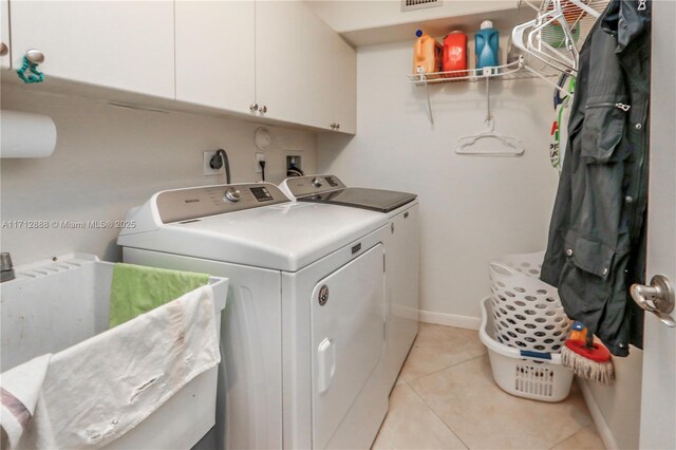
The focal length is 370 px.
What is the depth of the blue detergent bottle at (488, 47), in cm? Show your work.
Edge pixels: (487, 19), (486, 73)
Physical span ~ 34.3 cm
Span in pixels = sqrt((487 - 486)**2 + (73 - 19)**2) = 54 px
Distance = focal length * physical span / span in pixels = 370 * 34.3 / 54 = 235.0 cm
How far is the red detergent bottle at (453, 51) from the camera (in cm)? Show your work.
Edge pixels: (454, 30), (454, 77)
Physical span ~ 30.7 cm
Span in pixels = 77 - 30 = 47 px
Distance = focal length * physical span / span in pixels = 370 * 30.7 / 47 = 241.7 cm
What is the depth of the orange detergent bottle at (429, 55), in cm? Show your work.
Edge pixels: (421, 29), (420, 75)
Physical span ~ 30.6 cm
Span in pixels = sqrt((421 - 420)**2 + (75 - 29)**2) = 46 px
Distance = focal length * physical span / span in pixels = 370 * 30.6 / 46 = 246.1 cm
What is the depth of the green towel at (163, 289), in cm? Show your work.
Edge pixels: (111, 281), (209, 281)
Physical span ~ 28.4 cm
Span in pixels = 209 - 111 = 98 px
Distance = focal length * physical span / span in pixels = 370 * 28.4 / 98 = 107.2 cm
